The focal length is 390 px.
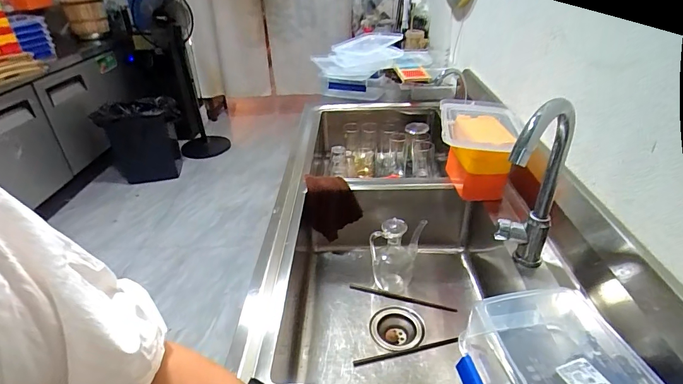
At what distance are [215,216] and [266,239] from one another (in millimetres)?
1459

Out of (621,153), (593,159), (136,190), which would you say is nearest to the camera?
(621,153)

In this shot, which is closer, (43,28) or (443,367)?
(443,367)

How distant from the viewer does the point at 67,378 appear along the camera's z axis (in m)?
0.229

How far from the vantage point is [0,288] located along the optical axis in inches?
7.76

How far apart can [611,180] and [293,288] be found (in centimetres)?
64.8

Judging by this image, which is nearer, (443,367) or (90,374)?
(90,374)

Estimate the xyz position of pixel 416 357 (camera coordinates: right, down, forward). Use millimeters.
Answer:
(143, 316, 742)

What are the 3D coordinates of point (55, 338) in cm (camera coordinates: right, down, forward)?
(-16.3, 8.3, 22.1)

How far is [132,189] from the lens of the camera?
7.511 feet

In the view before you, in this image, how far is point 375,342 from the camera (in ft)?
2.576

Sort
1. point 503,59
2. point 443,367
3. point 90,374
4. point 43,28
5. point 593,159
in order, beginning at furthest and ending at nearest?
point 43,28, point 503,59, point 443,367, point 593,159, point 90,374

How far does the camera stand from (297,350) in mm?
760

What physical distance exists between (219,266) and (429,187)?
3.837ft

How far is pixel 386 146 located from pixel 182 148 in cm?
170.7

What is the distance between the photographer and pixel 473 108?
894 millimetres

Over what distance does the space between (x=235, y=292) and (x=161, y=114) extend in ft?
3.674

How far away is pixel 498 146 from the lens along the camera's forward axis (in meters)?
0.745

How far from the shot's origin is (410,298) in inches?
33.90

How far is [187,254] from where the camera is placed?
6.056 feet

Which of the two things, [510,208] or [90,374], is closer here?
[90,374]

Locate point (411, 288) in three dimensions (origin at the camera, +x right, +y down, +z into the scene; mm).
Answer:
(162, 224, 894)

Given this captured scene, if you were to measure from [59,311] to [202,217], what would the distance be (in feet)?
6.602
